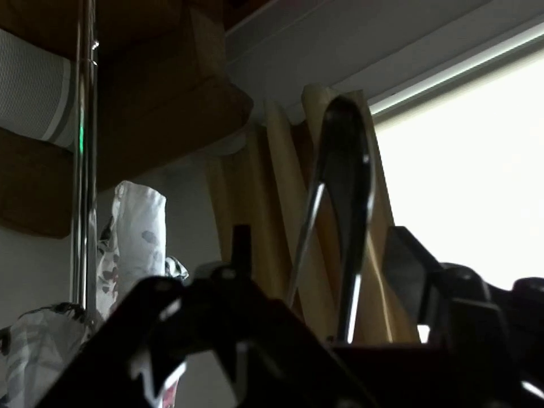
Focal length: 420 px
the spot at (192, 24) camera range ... 1.27 m
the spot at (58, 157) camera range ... 1.34 m
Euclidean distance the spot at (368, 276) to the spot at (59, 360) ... 0.76 m
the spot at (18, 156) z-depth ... 1.24 m
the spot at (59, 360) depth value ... 0.35 m
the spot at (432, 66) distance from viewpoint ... 1.34 m
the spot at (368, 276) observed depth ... 0.99 m
